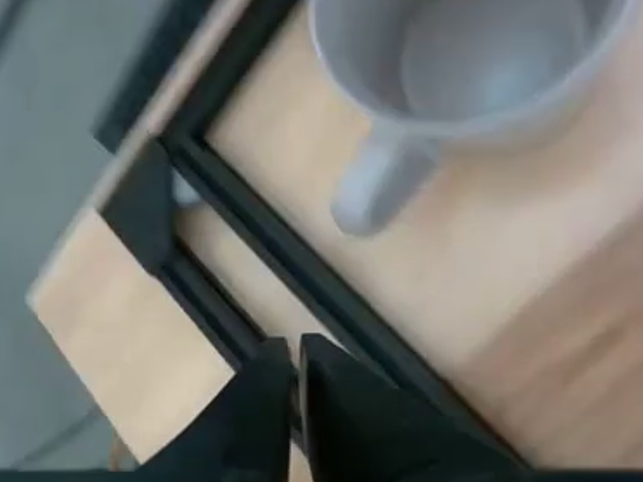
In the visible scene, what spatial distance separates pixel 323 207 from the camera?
30.6 centimetres

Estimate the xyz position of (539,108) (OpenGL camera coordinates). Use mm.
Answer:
(67, 41, -187)

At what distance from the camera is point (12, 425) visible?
1581mm

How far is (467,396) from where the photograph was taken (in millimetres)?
276

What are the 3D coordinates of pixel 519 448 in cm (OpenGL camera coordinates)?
(8.9, -9.5, -26.7)

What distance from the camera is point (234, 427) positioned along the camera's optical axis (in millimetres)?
67

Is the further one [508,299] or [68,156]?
[68,156]

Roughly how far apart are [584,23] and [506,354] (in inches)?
5.86

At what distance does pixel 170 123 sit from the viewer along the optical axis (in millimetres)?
327

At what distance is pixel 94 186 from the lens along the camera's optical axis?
4.893ft

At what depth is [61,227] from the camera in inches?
60.30

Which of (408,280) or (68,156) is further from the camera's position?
(68,156)

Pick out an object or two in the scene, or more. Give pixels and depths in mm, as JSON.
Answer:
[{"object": "grey mug", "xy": [465, 30], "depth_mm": 282}]

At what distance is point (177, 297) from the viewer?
317mm

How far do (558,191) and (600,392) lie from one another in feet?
0.291

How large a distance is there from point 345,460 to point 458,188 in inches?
8.81

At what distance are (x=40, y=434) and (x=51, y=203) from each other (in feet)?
2.246

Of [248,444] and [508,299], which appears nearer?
[248,444]
